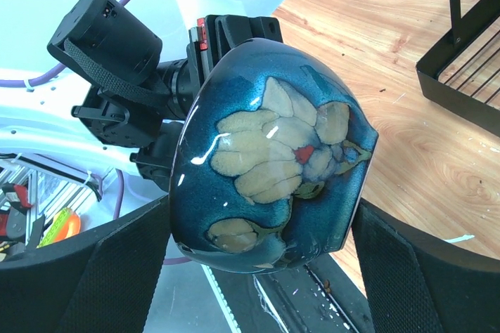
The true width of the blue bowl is 0.076 m.
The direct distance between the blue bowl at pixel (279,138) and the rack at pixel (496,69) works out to 0.371 m.
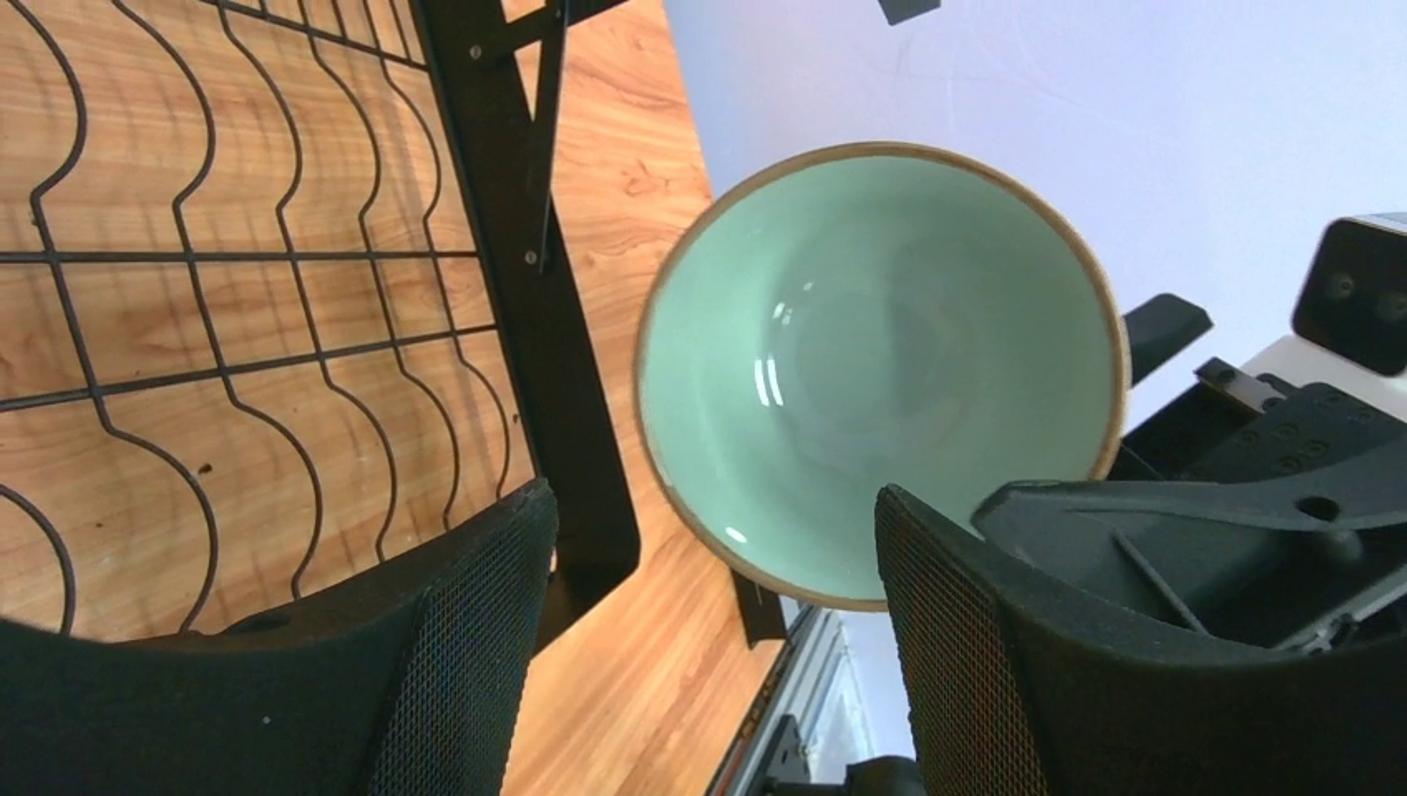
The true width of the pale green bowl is 0.120 m.
